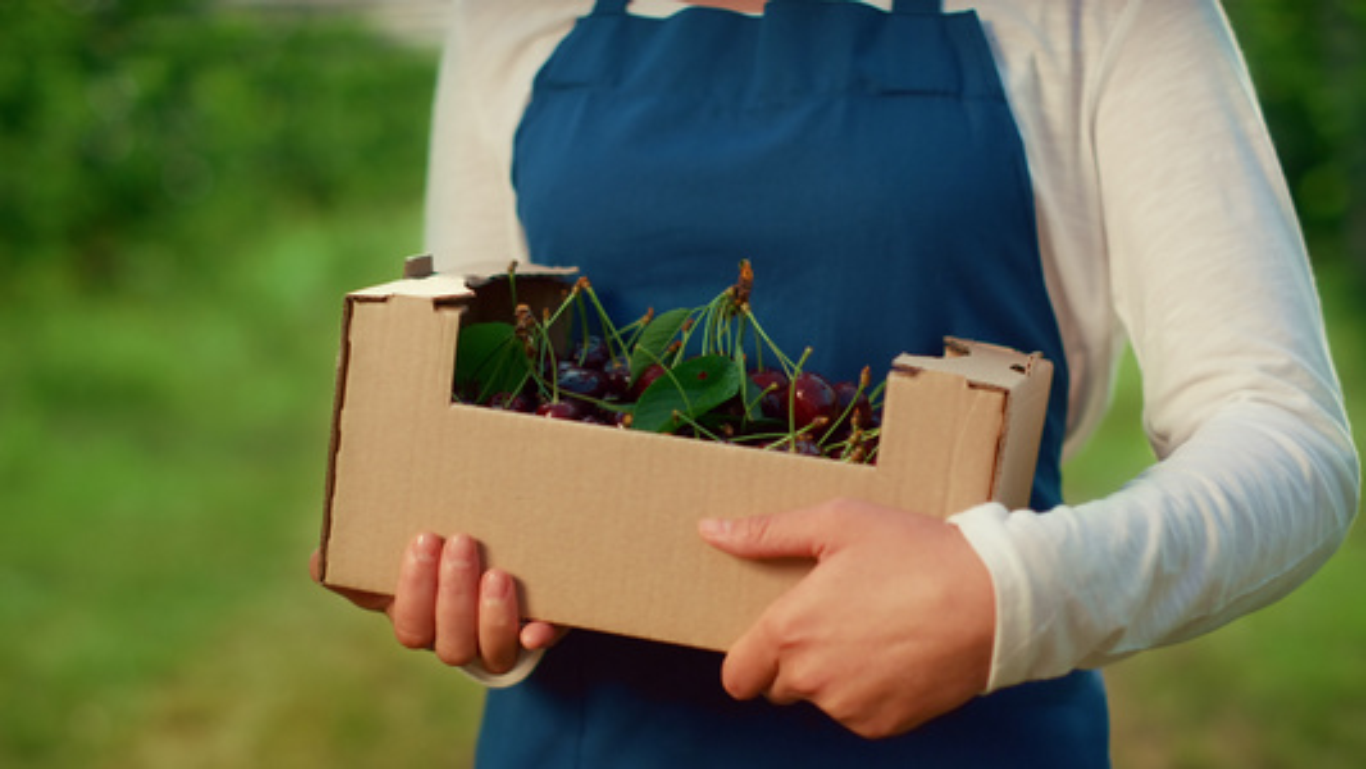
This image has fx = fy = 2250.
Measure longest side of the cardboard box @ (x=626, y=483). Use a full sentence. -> The longest visible dimension of the cardboard box @ (x=626, y=483) is 0.39 metres.
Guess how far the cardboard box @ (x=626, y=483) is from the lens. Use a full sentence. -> The depth of the cardboard box @ (x=626, y=483) is 1.24 metres.
